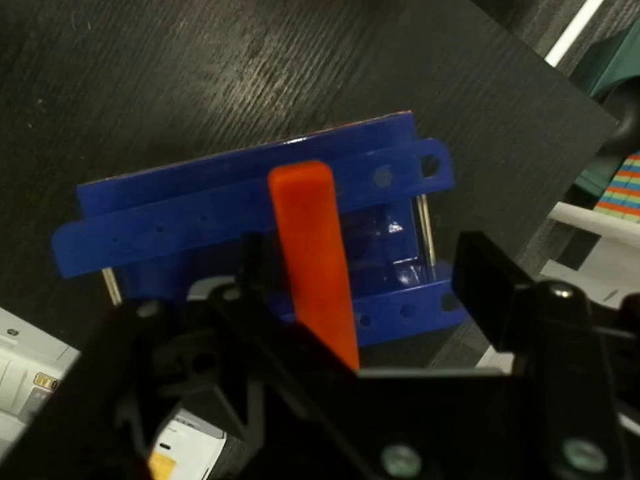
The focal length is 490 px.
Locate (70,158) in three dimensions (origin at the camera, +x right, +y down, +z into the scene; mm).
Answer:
(-152, -50, 286)

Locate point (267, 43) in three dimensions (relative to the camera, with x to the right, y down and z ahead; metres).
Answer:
(-0.031, -0.115, 0.282)

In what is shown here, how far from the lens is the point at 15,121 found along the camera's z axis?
28.1 cm

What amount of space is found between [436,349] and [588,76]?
105.2cm

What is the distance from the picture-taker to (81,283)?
29.8 centimetres

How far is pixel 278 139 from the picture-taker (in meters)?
0.292

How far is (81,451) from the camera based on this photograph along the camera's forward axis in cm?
7.6

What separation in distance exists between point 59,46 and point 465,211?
0.862ft

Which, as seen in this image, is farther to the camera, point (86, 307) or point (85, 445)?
point (86, 307)

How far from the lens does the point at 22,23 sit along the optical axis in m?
0.272

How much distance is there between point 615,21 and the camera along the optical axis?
1.155m

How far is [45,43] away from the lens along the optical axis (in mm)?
275

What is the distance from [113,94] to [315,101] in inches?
4.76

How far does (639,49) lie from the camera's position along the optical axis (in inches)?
42.57

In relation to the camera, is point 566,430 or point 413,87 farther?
point 413,87

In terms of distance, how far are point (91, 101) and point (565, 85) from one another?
0.926ft

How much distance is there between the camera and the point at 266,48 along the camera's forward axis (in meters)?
0.283

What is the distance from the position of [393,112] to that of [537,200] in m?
0.104

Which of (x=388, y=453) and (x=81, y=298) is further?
(x=81, y=298)

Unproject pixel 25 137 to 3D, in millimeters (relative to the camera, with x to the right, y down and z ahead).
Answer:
(-178, -62, 282)

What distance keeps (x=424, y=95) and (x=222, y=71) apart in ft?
0.396
